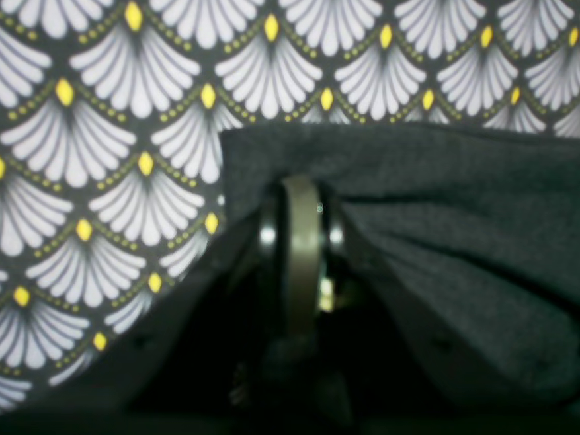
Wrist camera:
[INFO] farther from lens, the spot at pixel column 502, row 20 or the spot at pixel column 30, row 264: The spot at pixel column 502, row 20
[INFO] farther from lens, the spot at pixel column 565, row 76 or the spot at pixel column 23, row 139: The spot at pixel column 565, row 76
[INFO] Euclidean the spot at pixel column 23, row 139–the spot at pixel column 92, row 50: 3 cm
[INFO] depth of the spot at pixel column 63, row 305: 11 cm
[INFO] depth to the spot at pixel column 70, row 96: 10 cm
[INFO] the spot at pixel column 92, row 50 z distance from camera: 10 cm
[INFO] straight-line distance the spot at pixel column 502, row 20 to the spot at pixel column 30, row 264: 17 cm
